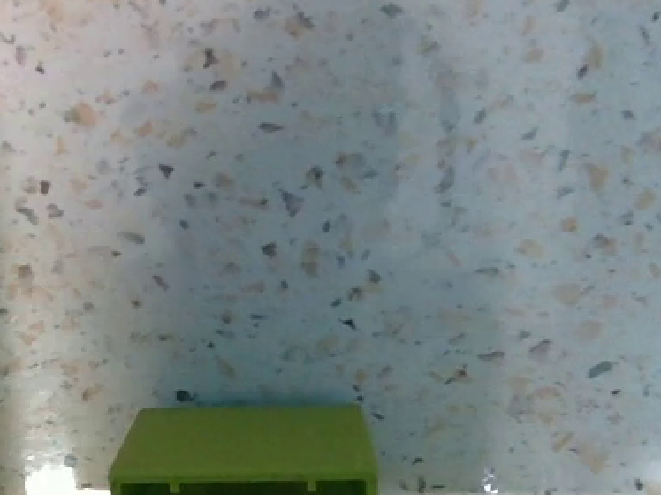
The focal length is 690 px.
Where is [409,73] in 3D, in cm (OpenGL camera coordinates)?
(1.0, 2.2, -9.3)

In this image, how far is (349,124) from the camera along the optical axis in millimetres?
94

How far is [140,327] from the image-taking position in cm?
9.7

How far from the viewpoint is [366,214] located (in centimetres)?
9.6

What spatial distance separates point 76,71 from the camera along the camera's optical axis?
0.295ft

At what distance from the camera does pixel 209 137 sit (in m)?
0.093

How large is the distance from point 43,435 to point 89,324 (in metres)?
0.020

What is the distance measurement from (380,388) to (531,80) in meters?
0.046

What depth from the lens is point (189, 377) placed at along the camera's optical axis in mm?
99

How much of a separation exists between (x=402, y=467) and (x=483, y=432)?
13 mm

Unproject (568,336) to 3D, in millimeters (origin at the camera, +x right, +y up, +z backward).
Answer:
(33, -13, -101)

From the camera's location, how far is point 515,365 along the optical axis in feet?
0.334

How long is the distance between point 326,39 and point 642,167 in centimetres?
4.5

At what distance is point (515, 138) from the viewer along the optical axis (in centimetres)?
9.6

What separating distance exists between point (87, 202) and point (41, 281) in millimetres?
14

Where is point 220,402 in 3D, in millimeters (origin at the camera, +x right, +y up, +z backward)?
(-16, -23, -100)

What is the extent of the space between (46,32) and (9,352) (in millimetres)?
45

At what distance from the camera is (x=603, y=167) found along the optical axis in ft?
0.318
